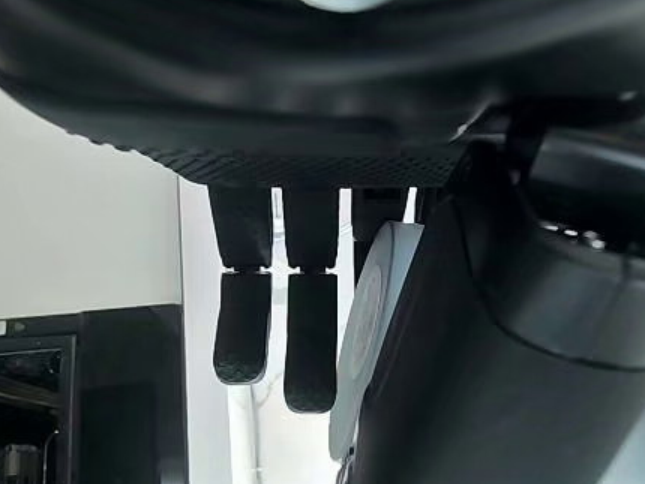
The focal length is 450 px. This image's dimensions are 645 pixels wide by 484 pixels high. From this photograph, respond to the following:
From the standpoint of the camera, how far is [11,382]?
488 mm

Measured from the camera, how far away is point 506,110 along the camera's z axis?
0.175 ft

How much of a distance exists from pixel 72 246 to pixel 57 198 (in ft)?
0.211

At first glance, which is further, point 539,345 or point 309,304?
point 309,304

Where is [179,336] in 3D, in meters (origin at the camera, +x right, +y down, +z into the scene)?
(-0.149, 0.100, 0.484)

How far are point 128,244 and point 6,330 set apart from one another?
15.0 centimetres

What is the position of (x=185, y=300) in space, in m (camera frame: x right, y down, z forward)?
(-0.144, 0.063, 0.493)

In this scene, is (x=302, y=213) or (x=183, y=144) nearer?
(x=183, y=144)

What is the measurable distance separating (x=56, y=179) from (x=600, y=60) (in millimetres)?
627

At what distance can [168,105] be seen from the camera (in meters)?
0.054

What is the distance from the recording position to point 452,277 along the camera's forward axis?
5.9 centimetres

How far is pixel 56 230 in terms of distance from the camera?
54.7 centimetres

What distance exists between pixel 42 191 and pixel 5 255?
8.5cm

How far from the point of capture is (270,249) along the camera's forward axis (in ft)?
0.491

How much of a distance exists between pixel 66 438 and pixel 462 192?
530 millimetres

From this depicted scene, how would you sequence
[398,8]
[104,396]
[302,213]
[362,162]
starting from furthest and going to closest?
[104,396] → [302,213] → [362,162] → [398,8]

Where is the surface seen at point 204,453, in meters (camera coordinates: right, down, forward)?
(-0.114, 0.207, 0.442)

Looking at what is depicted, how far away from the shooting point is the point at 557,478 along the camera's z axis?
0.203ft

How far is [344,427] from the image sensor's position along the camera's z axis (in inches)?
4.75

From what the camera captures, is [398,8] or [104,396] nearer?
[398,8]

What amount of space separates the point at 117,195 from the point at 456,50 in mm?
579

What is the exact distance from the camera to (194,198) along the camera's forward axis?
0.550 metres

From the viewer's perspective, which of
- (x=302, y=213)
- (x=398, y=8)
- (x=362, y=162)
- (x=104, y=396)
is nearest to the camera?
(x=398, y=8)
